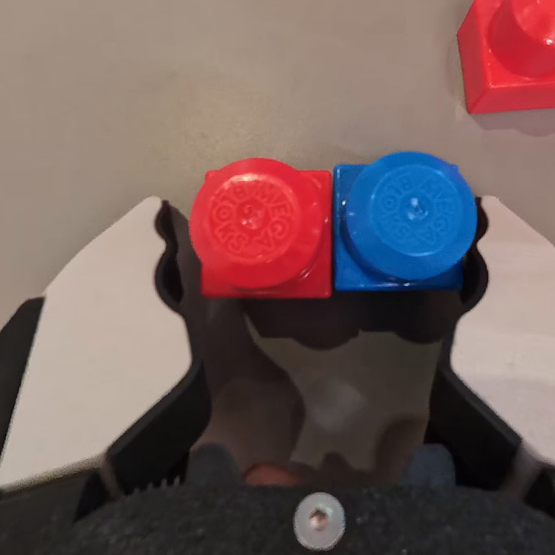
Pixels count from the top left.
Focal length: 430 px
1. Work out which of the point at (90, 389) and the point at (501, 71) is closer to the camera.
The point at (90, 389) is closest.
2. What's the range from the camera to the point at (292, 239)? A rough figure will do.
That's 3 in.
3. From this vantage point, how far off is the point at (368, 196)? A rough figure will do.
It's about 3 in away.
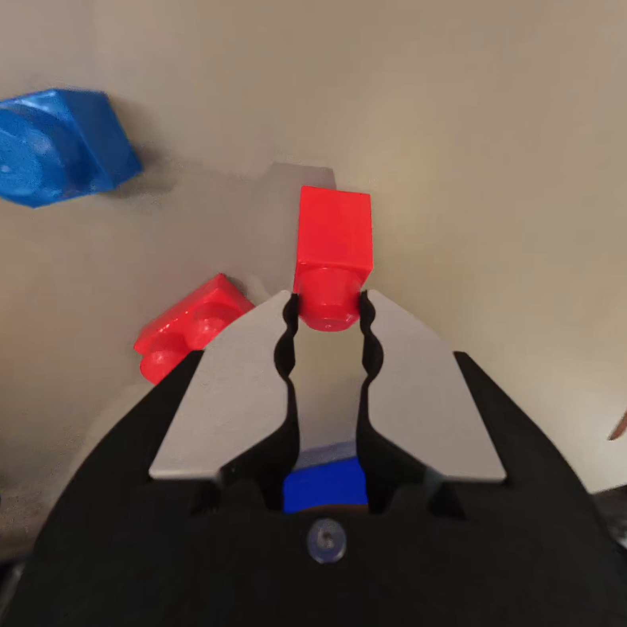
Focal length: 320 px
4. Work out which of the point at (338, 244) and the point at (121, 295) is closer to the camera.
The point at (338, 244) is closest.
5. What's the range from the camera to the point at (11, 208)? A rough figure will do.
That's 6 in.
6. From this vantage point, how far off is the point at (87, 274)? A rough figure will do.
It's about 7 in away.
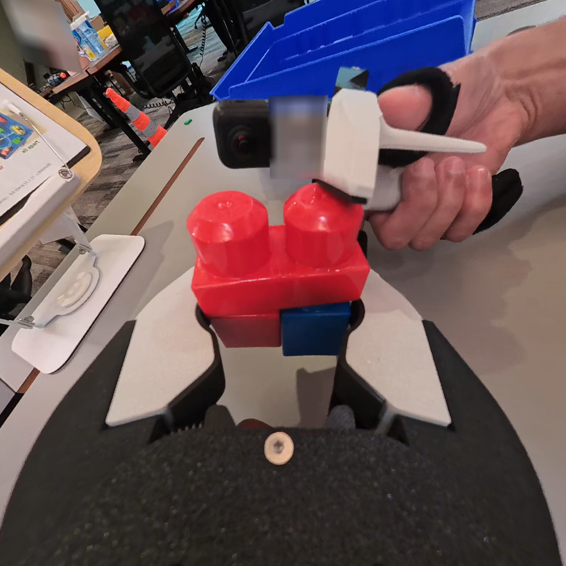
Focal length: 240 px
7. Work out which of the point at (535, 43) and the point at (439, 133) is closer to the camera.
The point at (439, 133) is closest.
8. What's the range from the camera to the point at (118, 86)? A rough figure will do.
That's 176 in.
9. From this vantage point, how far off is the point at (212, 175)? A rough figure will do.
It's about 17 in away.
